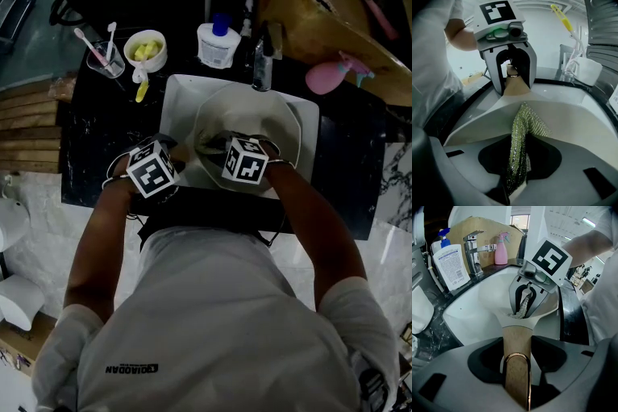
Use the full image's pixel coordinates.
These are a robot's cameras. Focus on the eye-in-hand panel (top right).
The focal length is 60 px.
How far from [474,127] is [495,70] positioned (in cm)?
10.1

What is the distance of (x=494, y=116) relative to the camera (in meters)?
0.087

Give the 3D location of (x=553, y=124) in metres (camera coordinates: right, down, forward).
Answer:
(0.076, 0.043, 0.102)

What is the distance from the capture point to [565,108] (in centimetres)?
8.5

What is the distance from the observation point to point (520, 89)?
0.113m

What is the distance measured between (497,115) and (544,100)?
3.02 inches

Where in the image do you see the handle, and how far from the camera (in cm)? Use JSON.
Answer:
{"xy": [514, 86], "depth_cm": 11.6}

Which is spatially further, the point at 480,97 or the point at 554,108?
the point at 480,97

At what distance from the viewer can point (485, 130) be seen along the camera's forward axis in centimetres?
8.5

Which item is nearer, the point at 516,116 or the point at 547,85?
the point at 516,116

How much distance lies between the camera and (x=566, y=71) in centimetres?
21.3

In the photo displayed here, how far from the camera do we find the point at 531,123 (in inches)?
4.23

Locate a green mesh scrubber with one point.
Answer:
(519, 139)

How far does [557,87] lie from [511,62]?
6.24 inches

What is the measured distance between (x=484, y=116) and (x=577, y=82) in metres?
0.275

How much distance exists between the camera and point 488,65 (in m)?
0.099

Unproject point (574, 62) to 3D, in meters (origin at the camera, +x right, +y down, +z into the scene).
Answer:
(0.206, -0.148, 0.134)

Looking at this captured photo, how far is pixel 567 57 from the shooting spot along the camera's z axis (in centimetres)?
18.8

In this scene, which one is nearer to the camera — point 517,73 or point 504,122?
point 504,122
